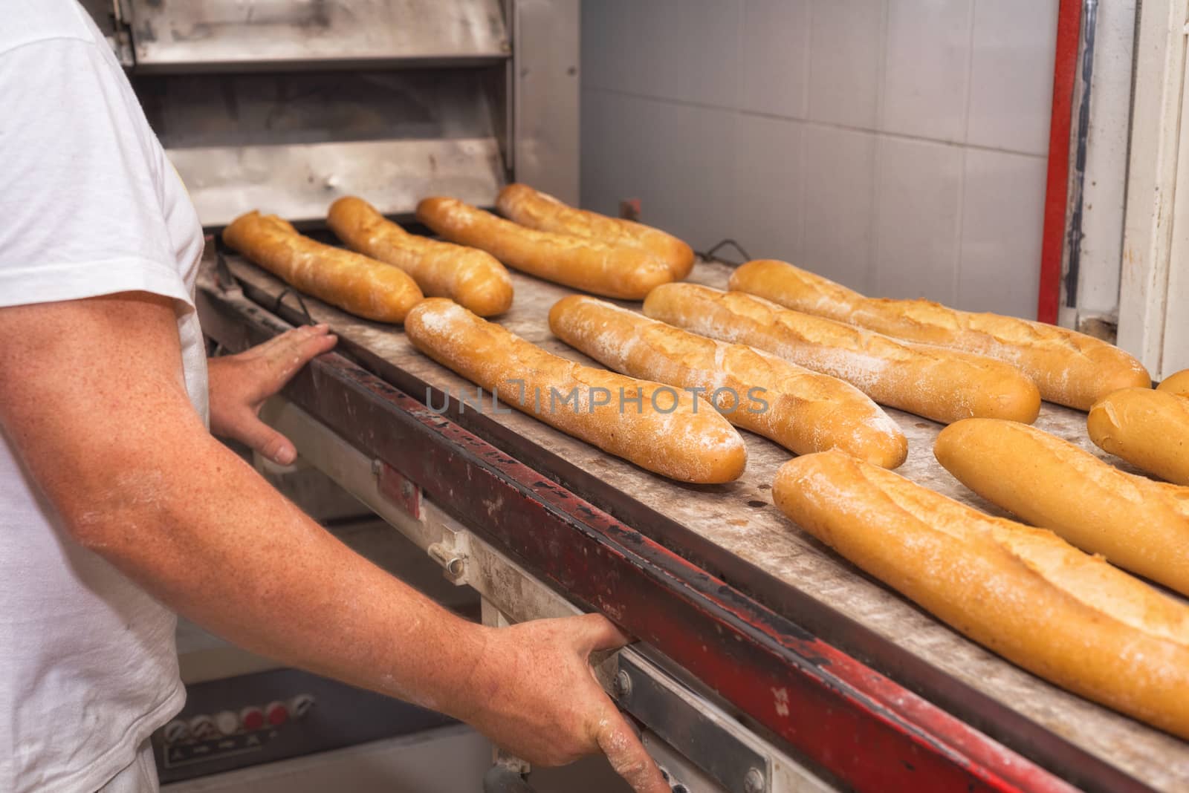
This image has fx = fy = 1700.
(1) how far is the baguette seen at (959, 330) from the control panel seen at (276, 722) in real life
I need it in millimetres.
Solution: It's about 927 millimetres.
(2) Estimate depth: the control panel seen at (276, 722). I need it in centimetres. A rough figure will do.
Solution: Around 198 centimetres.
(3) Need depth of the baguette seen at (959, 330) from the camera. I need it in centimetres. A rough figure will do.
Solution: The depth is 158 centimetres.
